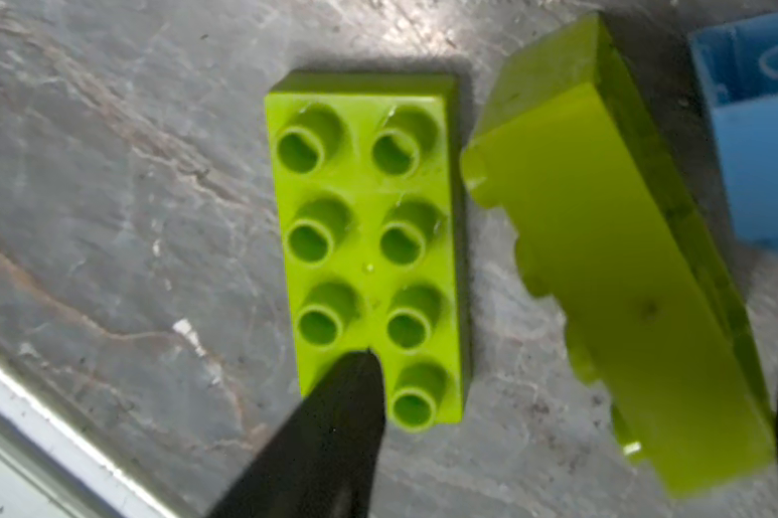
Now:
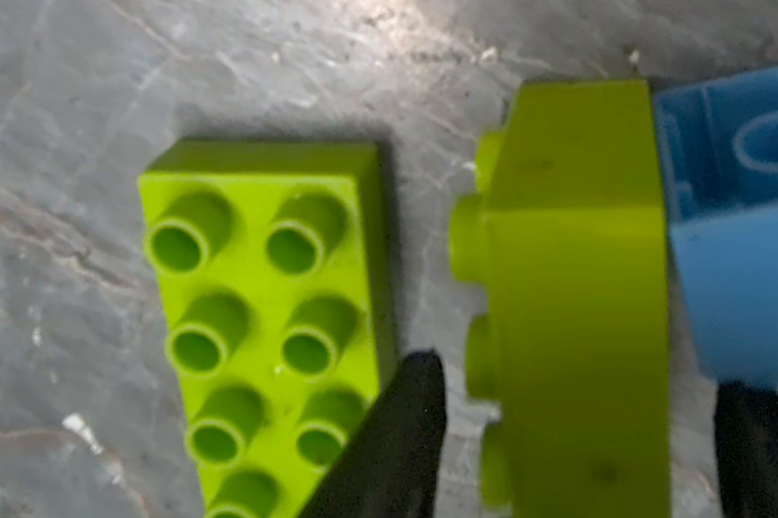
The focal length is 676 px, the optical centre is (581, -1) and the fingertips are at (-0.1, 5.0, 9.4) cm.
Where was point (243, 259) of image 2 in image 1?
[349, 164]
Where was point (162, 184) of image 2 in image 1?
[283, 102]
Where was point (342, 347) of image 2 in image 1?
[430, 242]
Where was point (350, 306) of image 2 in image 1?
[435, 209]
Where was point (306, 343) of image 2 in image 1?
[399, 237]
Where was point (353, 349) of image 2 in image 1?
[438, 245]
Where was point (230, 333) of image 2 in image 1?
[336, 229]
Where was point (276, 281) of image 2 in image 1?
[375, 185]
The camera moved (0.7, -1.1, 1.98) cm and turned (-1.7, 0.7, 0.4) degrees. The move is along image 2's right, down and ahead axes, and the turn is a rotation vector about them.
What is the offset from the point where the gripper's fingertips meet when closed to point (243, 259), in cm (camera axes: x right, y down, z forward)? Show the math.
Match in image 1: (349, 164)
Lens distortion: small
Without the rotation = (349, 164) rotated by (1.7, -0.7, -0.4) degrees = (342, 145)
Shift in y = 145 - 259 = -114 px
Pixels from centre = 145 - (-1) = 146 px
Depth = (focal length × move down - pixels from centre × move ahead) / shift = (676 × (-1.1) - 146 × 1.98) / (-114) = (-743.6 - 289.08) / (-114) = -1032.68 / (-114) = 9.1 cm
Right of the camera ≈ -4.5 cm
Down from the camera ≈ 3.2 cm
Offset = (right, down, depth) - fingertips = (-4.5, 3.2, 9.1) - (-0.1, 5.0, 9.4) = (-4.4, -1.8, -0.3) cm
Between the fingers? maybe
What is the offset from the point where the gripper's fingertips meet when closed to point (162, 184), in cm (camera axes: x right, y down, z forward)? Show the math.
Match in image 1: (283, 102)
Lens distortion: small
Without the rotation = (283, 102) rotated by (1.7, -0.7, -0.4) degrees = (275, 84)
Shift in x = 275 - 162 = 113 px
Pixels from centre = 275 - 581 = -306 px
Depth = (focal length × move right - pixels from centre × move ahead) / shift = (676 × 0.7 - (-306) × 1.98) / 113 = (473.2 - (-605.88)) / 113 = 1079.08 / 113 = 9.5 cm
Right of the camera ≈ -5.9 cm
Down from the camera ≈ 2.4 cm
Offset = (right, down, depth) - fingertips = (-5.9, 2.4, 9.5) - (-0.1, 5.0, 9.4) = (-5.8, -2.6, 0.1) cm
Between the fingers? no
